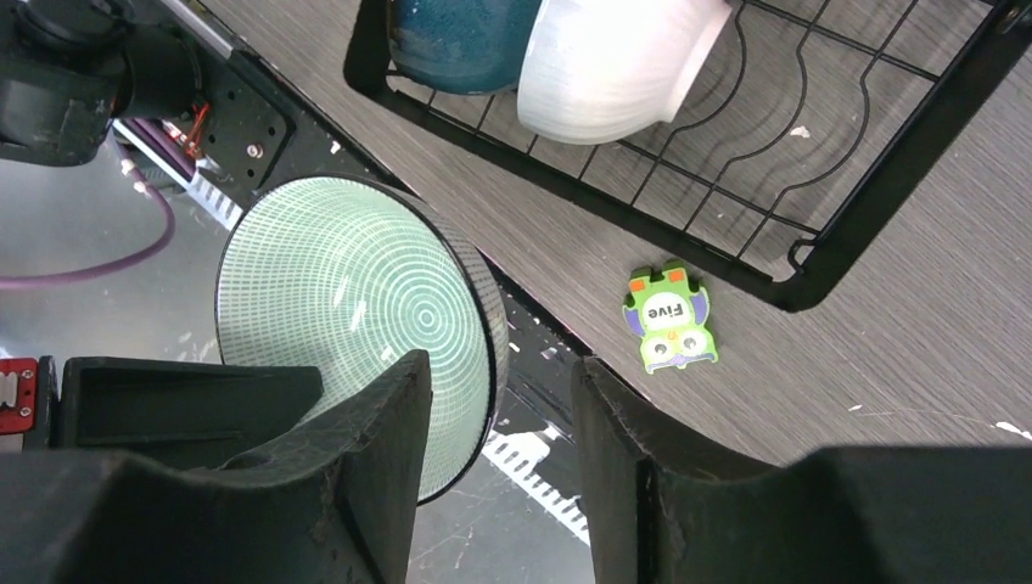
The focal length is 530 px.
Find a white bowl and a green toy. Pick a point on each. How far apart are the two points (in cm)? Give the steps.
White bowl: at (617, 51), depth ~ 20.9 cm
Green toy: at (665, 307), depth ~ 34.0 cm
Difference across the image ~ 11.9 cm
Depth difference = 34.0 - 20.9 = 13.1 cm
Distance = sqrt(difference across the image**2 + depth difference**2) = sqrt(11.9**2 + 13.1**2) = 17.7 cm
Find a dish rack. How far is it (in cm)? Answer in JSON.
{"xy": [843, 85], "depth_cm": 28.7}
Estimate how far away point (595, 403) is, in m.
0.10
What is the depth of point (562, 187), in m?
0.33
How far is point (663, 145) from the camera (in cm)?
32.0
